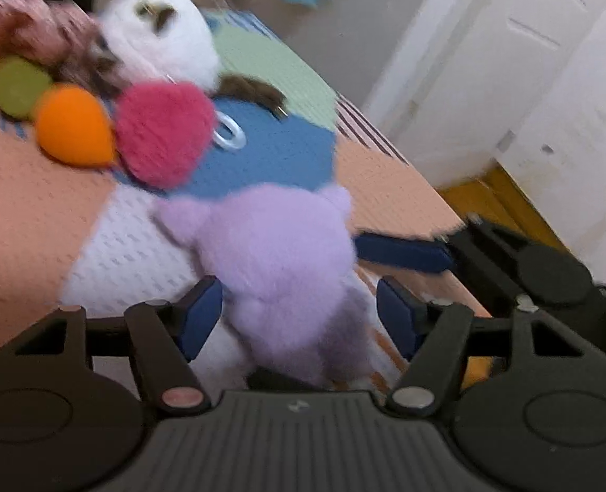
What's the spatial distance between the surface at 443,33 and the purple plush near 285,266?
approx. 0.763 metres
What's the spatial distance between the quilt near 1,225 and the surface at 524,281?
approx. 0.249 metres
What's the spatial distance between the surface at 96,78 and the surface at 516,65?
approx. 1.128 metres
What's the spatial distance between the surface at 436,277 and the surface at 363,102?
approx. 0.665 metres
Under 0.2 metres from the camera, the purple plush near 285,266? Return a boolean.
true
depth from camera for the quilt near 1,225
approx. 0.152 metres
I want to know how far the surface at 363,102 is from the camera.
approx. 0.814 metres
